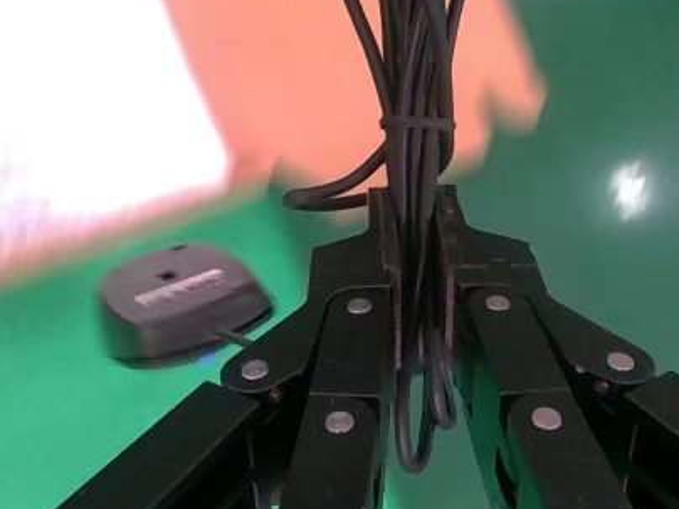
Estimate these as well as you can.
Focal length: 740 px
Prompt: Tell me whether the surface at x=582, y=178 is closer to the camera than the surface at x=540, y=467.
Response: no

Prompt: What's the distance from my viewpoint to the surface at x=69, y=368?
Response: It's roughly 43.0 cm from the lens.

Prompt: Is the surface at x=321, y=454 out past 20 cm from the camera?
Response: no

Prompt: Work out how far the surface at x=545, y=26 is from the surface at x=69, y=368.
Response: I'd say 51.1 cm.

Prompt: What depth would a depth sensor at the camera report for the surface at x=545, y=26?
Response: It's about 67.4 cm away.

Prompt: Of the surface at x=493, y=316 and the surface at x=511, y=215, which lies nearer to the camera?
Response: The surface at x=493, y=316, by the look of it.

